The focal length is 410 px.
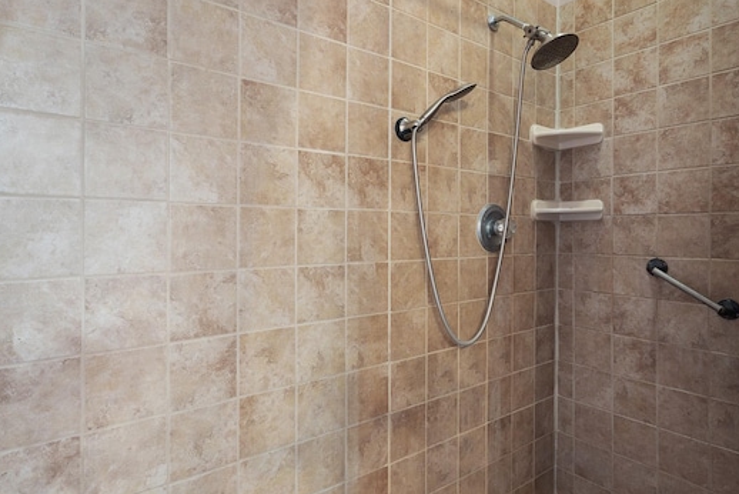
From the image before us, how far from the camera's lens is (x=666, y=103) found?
1.37 m

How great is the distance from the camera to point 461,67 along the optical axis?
4.35 feet

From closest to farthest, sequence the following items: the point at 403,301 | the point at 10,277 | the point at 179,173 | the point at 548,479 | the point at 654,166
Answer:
1. the point at 10,277
2. the point at 179,173
3. the point at 403,301
4. the point at 654,166
5. the point at 548,479

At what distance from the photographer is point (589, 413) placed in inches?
63.5

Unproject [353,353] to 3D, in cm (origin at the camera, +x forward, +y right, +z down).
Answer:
(109, -4, 28)

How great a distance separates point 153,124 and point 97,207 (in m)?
0.19

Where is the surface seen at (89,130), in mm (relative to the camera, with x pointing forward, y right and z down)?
(745, -510, -212)

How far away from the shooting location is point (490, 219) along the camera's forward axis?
1.42 meters

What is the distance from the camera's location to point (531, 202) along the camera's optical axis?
1.59 metres

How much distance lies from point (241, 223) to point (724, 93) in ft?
4.88

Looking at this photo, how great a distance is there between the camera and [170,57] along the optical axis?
82 centimetres

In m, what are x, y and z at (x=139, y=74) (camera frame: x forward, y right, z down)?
(0.79, -0.44, -0.33)

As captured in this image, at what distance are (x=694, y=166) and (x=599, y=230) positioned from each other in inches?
14.0

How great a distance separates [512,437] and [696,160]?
1138mm

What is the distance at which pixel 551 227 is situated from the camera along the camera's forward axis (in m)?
1.68

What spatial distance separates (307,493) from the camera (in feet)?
3.34

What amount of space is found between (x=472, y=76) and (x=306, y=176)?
734mm

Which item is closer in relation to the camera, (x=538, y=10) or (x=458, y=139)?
(x=458, y=139)

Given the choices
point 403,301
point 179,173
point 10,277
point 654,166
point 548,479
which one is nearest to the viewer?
point 10,277

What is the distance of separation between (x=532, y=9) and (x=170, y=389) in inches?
68.9

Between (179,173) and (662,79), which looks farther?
(662,79)

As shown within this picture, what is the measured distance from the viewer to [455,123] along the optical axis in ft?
4.30

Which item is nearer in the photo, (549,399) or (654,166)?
(654,166)
